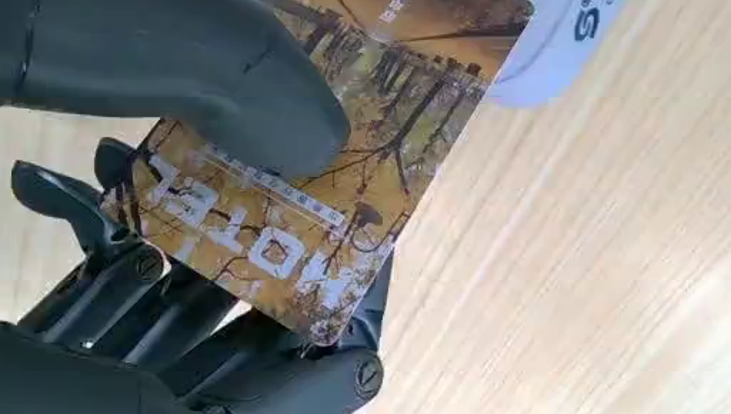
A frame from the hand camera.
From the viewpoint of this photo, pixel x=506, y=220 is 9.1 inches away.
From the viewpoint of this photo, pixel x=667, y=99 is 8.8 inches away.
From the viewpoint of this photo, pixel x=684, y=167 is 9.5 inches away.
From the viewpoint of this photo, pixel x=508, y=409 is 11.7 inches away.
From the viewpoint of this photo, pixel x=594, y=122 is 8.6 inches away.
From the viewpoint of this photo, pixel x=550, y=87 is 7.8 inches away.
